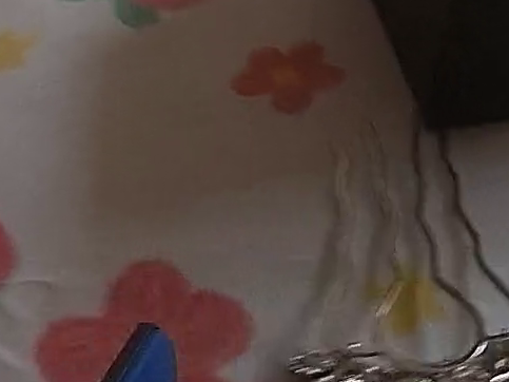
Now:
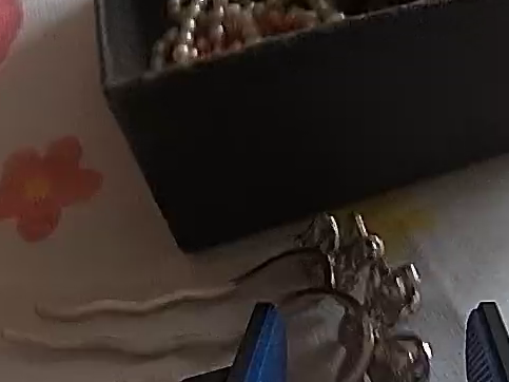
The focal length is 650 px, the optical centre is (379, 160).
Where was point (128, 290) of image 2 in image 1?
[380, 154]
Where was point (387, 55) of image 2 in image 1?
out of view
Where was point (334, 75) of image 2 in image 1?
out of view
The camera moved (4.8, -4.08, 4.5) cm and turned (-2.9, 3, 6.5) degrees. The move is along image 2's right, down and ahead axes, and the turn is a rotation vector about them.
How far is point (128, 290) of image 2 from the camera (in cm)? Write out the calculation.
In image 1: (380, 154)
Lens distortion: too large to triangulate
Depth ≈ 14.0 cm
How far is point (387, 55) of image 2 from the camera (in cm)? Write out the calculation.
In image 1: out of view, so can't triangulate
Depth ≈ 12.0 cm
